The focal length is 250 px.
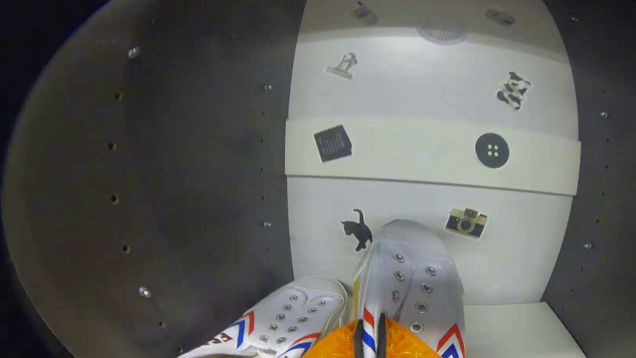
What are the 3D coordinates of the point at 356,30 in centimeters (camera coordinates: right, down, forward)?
(3.2, -21.3, 26.4)

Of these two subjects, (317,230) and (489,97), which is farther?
(317,230)

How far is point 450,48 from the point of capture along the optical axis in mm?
227

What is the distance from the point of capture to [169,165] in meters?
0.146

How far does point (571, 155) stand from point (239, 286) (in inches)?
14.98

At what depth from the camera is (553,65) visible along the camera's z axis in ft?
0.582

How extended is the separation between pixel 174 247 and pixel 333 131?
0.665 ft

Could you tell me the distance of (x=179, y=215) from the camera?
0.153 m

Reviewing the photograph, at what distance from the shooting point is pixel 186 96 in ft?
0.501

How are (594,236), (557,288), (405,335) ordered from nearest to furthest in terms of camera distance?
(405,335) < (594,236) < (557,288)

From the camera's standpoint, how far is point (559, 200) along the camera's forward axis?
18.7 cm

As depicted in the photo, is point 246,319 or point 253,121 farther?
point 253,121

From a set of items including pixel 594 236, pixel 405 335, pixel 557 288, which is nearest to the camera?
pixel 405 335

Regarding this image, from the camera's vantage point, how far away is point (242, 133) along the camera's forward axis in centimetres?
21.9

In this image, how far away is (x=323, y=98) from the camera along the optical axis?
0.279 metres

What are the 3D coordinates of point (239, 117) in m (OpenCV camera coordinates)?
(-0.071, -0.062, 0.212)

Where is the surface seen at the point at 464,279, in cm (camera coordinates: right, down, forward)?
(16.5, 13.0, 23.4)

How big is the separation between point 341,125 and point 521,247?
0.257 m

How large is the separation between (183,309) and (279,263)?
0.151m

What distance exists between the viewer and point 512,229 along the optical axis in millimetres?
212

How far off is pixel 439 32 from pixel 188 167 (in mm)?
299

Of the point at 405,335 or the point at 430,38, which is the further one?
the point at 430,38

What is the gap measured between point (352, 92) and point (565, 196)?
10.96 inches
